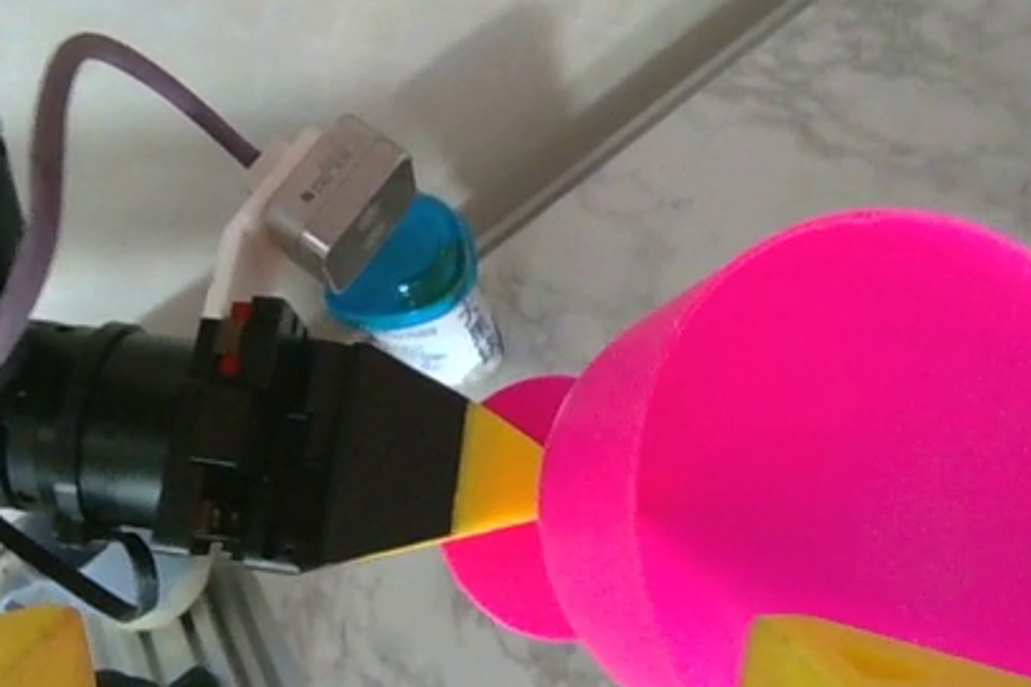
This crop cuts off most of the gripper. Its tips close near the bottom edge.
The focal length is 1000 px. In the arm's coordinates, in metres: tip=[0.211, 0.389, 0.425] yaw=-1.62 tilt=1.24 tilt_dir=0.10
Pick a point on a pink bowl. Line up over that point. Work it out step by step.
Pink bowl: at (963, 376)
Going straight down, the gripper lands: below the picture
Offset right in the picture ≈ 0.065 m
Offset up in the picture ≈ 0.057 m
Picture right, in the arm's axes = (cos(yaw), sin(yaw)) = (cos(-1.62), sin(-1.62)) = (-0.049, -0.999)
Picture up, in the arm's axes = (-sin(yaw), cos(yaw)) = (0.999, -0.049)
Move = offset right * picture right + offset up * picture up = 0.065 * (-0.049, -0.999) + 0.057 * (0.999, -0.049) = (0.054, -0.068) m
New position = tip + move = (0.211, 0.389) + (0.054, -0.068) = (0.265, 0.321) m
Distance to move = sqrt(0.054^2 + (-0.068)^2) = 0.087 m
Lined up already (within 0.02 m)? 0.087 >= 0.02, so no
